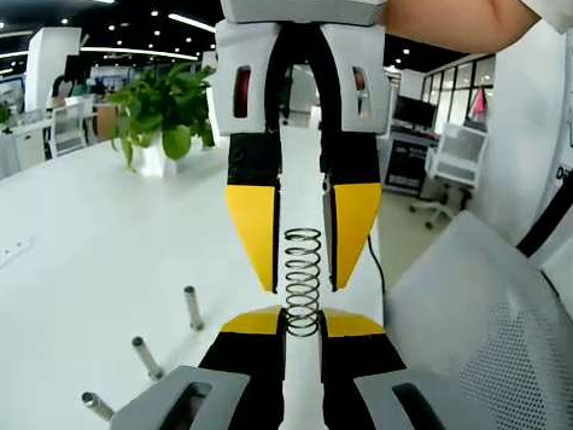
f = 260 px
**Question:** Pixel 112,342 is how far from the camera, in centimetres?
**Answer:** Roughly 20cm.

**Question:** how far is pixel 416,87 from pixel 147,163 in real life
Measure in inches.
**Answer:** About 256in.

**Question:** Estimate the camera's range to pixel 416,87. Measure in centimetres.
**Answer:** Depth: 514cm.

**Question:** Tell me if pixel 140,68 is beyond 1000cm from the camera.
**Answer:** no

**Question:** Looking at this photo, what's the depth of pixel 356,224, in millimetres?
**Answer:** Depth: 101mm.

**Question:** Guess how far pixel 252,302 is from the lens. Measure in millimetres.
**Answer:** Pixel 252,302 sits about 300mm away.

